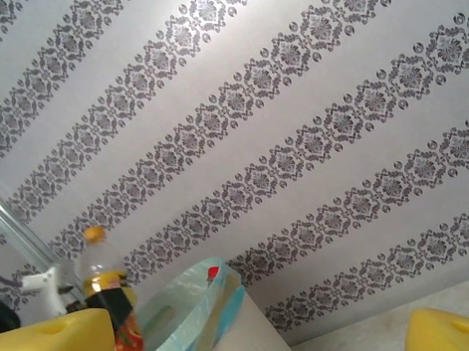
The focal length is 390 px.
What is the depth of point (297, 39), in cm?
58.6
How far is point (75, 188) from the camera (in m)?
0.836
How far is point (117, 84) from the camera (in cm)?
70.2
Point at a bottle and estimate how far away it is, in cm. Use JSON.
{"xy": [102, 270], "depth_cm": 58.1}
